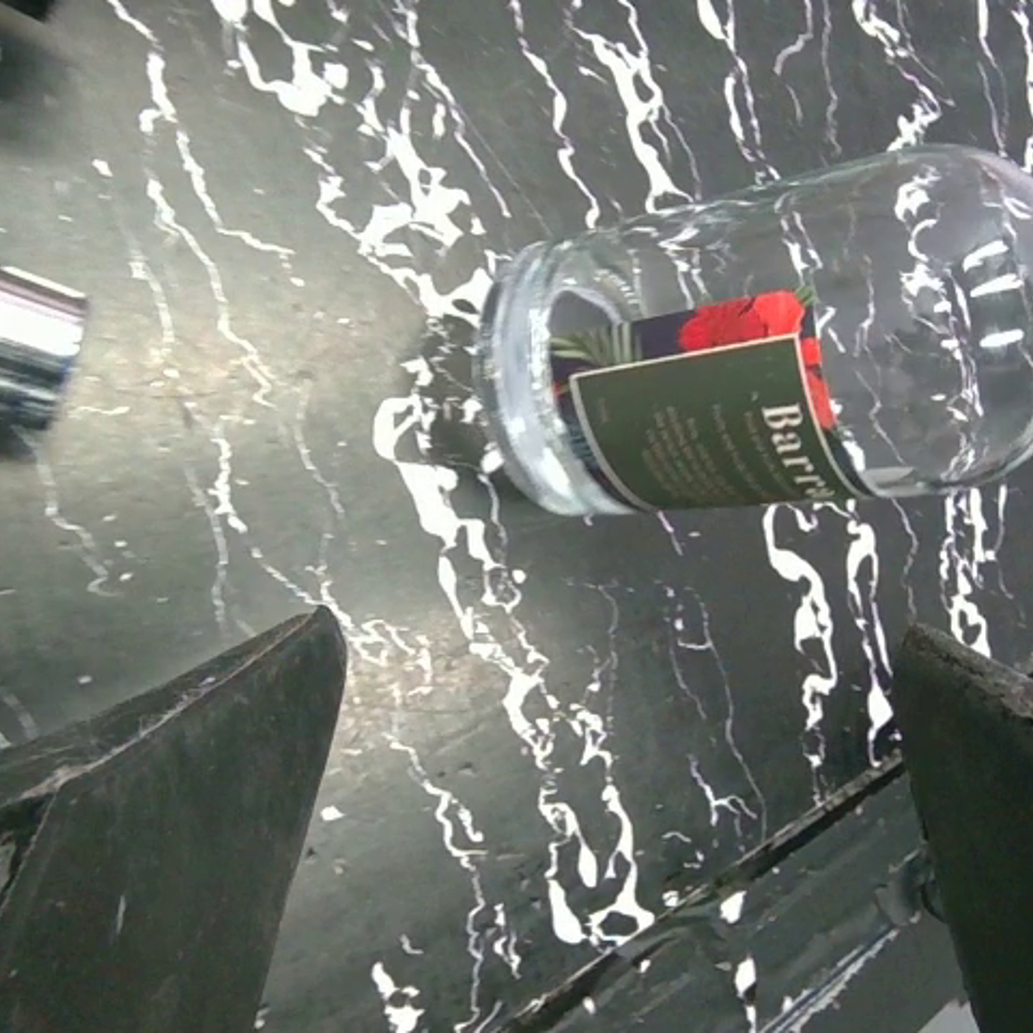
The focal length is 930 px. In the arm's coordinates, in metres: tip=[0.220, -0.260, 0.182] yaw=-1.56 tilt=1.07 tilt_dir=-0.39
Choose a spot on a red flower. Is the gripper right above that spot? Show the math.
Red flower: pixel (745, 321)
Where the gripper would land: (300, 611)
Offset right in the image ≈ 0.064 m
Offset up in the image ≈ 0.070 m
Image right, in the arm's axes = (cos(yaw), sin(yaw)) = (cos(-1.56), sin(-1.56)) = (0.011, -1.000)
Image up, in the arm's axes = (-sin(yaw), cos(yaw)) = (1.000, 0.011)
Move = offset right × image right + offset up × image up = 0.064 × (0.011, -1.000) + 0.070 × (1.000, 0.011) = (0.071, -0.063) m
New position = tip + move = (0.220, -0.260) + (0.071, -0.063) = (0.291, -0.323) m
Distance to move = √(0.071² + (-0.063)²) = 0.095 m
Lined up (within 0.02 m)? 0.095 ≥ 0.02, so no
